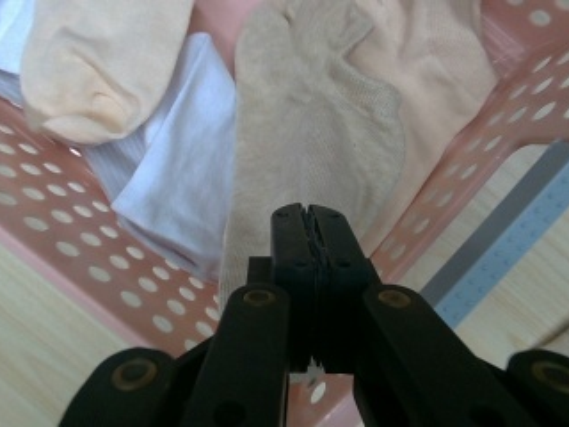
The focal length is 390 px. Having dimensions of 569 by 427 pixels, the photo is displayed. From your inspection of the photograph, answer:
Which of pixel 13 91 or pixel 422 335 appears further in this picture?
pixel 13 91

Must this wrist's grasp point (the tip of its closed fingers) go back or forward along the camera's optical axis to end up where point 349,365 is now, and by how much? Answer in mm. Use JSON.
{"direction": "back", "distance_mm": 30}

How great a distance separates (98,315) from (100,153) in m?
0.098

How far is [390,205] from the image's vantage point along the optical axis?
0.640ft

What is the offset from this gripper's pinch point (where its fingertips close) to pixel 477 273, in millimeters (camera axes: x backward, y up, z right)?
(-13, -13, 57)

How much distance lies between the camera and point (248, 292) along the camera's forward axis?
7.5cm

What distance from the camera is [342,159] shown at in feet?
0.604

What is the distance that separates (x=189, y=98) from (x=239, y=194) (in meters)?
0.049

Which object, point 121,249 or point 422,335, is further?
point 121,249

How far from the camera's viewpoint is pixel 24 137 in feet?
0.619

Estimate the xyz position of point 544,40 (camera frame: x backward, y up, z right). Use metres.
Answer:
(-0.179, 0.079, 0.119)

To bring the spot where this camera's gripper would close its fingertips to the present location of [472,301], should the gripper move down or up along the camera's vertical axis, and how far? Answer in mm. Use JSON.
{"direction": "down", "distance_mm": 22}

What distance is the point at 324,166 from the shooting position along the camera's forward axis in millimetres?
183

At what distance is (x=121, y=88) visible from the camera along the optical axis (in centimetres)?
17.0

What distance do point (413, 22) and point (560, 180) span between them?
0.104 metres

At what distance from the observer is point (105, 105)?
0.179 metres

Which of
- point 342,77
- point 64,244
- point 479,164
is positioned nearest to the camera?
point 64,244

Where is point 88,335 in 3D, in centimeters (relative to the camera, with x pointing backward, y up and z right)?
(-21.8, -7.0, -11.3)

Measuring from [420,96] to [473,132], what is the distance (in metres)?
0.031

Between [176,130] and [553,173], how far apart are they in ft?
0.466

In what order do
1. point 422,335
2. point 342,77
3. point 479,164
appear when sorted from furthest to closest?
point 342,77
point 479,164
point 422,335

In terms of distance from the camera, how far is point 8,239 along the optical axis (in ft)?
0.416

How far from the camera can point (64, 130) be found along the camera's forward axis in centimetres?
17.6

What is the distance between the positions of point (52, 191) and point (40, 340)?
104 millimetres

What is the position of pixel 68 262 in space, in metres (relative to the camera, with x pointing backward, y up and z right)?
(-0.135, -0.018, -0.077)

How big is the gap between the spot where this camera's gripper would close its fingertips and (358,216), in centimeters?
8.1
